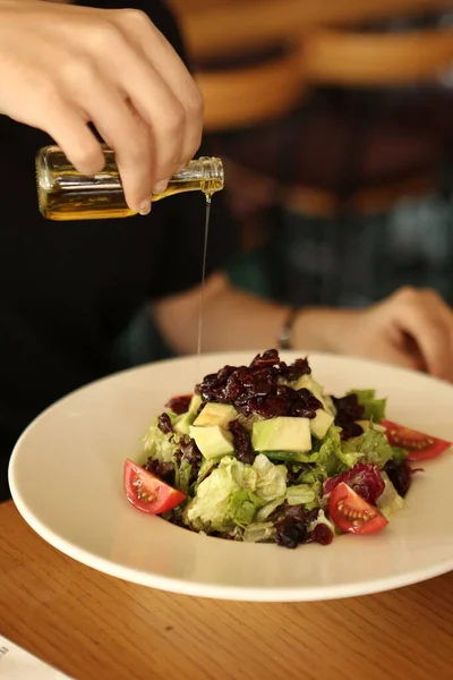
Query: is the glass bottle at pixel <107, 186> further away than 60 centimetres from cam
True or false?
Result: True
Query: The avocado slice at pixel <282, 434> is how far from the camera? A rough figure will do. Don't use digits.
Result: Eighty-four centimetres
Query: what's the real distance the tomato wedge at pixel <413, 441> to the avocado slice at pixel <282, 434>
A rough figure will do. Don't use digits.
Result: Eleven centimetres
